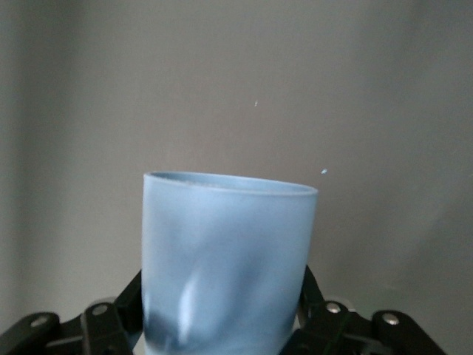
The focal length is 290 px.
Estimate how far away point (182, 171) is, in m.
0.50
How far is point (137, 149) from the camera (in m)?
0.50
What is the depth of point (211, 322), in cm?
10.2
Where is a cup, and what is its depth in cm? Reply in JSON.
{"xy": [227, 238], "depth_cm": 9.4}
